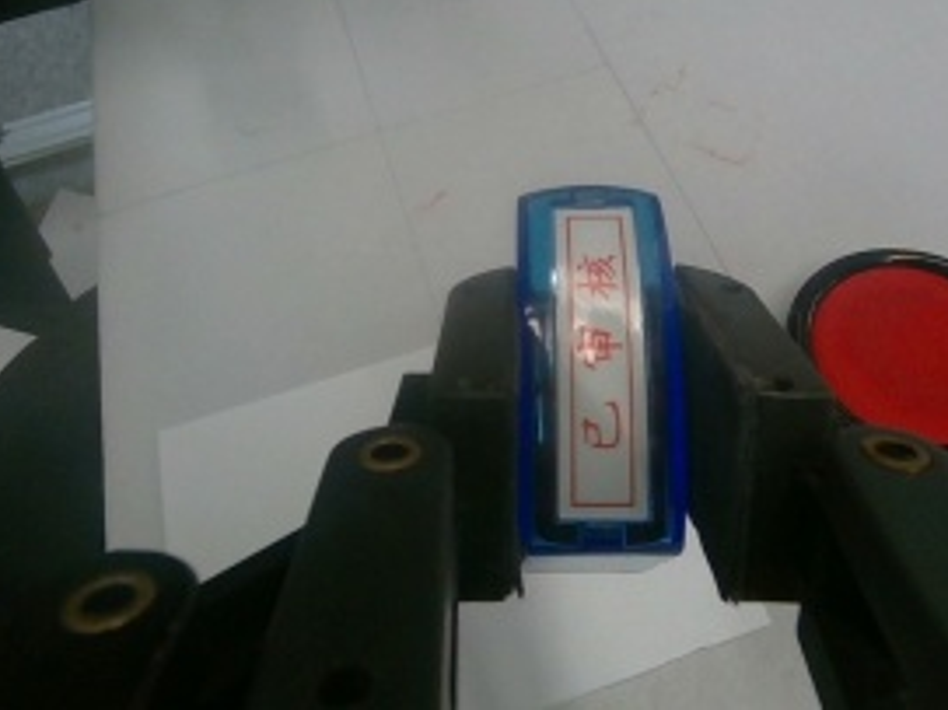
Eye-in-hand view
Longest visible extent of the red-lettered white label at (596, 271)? 1.5 in
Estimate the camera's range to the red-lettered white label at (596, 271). 3.7 in
